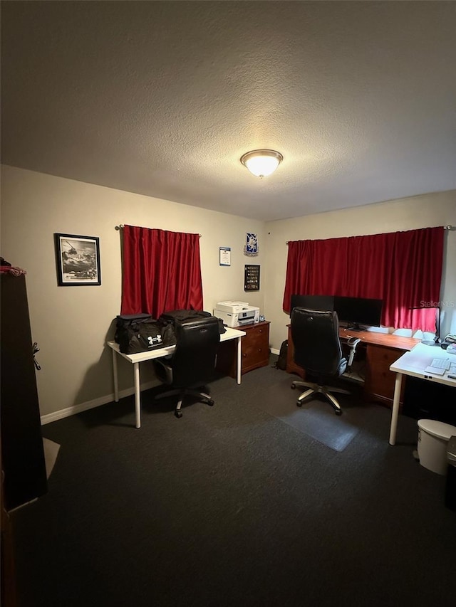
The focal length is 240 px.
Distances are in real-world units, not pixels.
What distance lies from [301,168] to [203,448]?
2.56 metres

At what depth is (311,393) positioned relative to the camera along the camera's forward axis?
109 inches

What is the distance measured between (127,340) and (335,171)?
8.13ft

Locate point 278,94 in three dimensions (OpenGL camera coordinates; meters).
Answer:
(0.26, 1.05, -1.19)

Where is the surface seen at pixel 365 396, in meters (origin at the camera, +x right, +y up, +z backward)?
(1.60, -1.09, -2.78)

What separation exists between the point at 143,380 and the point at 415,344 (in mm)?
3225

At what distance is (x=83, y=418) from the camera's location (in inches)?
95.8

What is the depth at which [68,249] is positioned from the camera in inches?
92.4

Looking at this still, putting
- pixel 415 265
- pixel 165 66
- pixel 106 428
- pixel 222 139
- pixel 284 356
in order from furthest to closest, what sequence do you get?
pixel 284 356, pixel 415 265, pixel 106 428, pixel 222 139, pixel 165 66

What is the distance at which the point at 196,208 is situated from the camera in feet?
10.8

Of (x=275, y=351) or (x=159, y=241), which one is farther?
(x=275, y=351)

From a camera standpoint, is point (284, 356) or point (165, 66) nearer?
point (165, 66)

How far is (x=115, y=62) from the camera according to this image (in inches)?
40.3

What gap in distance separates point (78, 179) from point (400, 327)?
3967 mm

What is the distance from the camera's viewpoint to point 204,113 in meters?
1.35

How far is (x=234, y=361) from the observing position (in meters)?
3.32

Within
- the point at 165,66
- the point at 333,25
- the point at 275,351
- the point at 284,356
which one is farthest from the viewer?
the point at 275,351

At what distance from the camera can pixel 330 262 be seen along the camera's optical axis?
11.6 ft

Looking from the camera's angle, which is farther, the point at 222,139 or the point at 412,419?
the point at 412,419

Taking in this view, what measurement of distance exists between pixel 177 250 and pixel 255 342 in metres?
1.75

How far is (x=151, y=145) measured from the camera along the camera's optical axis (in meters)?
1.69

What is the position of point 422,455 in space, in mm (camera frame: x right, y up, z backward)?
(1507, -1184, -1843)

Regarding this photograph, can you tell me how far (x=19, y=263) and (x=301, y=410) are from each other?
123 inches
